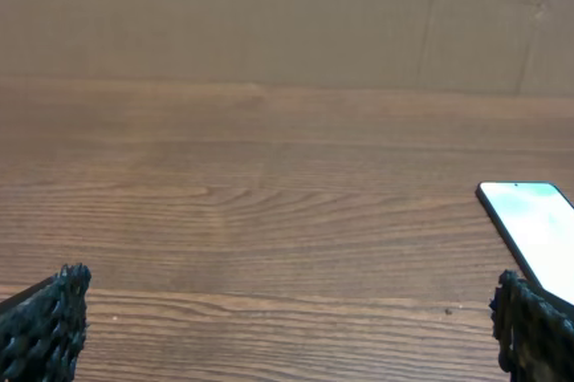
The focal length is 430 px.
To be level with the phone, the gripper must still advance 18 centimetres.
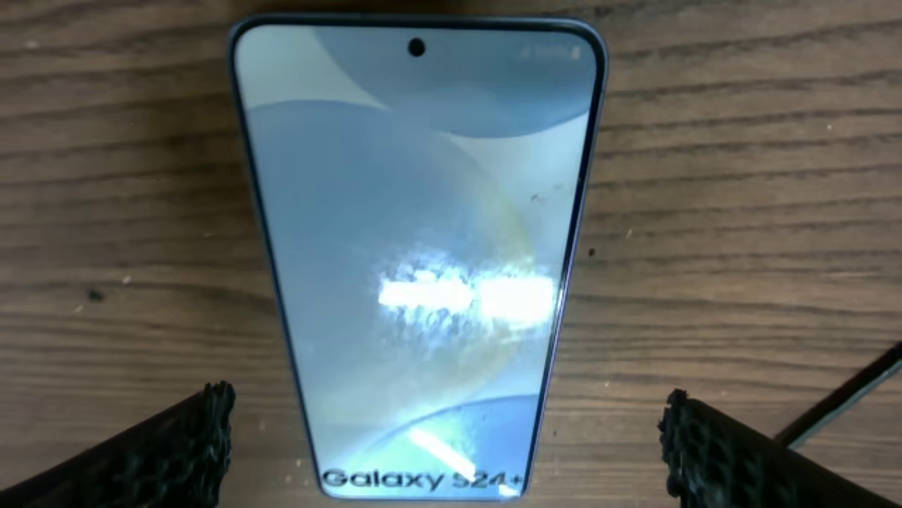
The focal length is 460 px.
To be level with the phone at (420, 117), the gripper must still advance 2 centimetres.
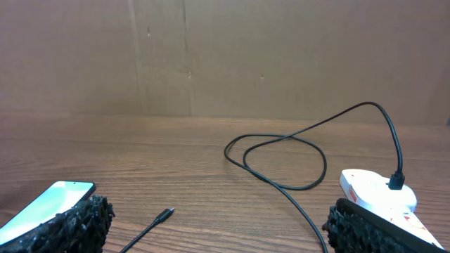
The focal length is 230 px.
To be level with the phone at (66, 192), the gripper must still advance 22 centimetres.
